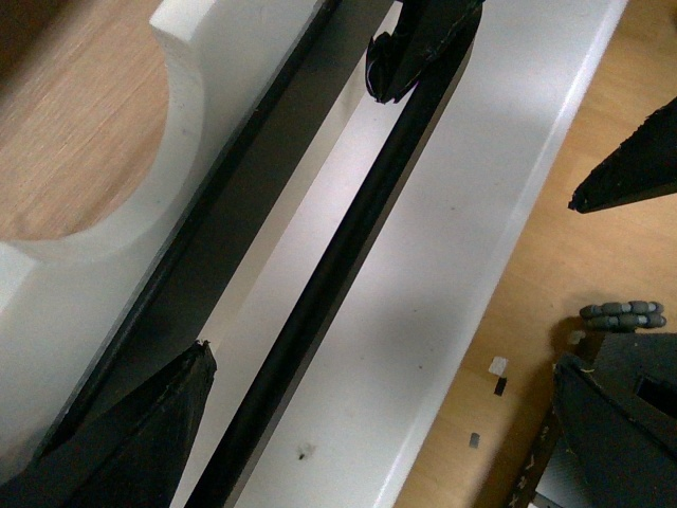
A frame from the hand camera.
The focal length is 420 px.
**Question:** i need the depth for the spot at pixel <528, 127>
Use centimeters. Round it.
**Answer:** 26 centimetres, roughly.

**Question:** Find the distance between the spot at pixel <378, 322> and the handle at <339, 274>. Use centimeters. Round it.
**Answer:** approx 15 centimetres

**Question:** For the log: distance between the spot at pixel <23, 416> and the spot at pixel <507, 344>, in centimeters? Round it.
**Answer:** ~96 centimetres

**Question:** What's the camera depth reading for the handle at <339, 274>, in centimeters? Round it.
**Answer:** It's 10 centimetres away.

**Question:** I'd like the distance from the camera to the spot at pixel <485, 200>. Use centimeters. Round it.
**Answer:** Somewhere near 25 centimetres.

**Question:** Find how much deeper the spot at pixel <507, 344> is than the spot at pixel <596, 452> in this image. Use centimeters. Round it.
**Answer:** Roughly 84 centimetres farther from the camera.

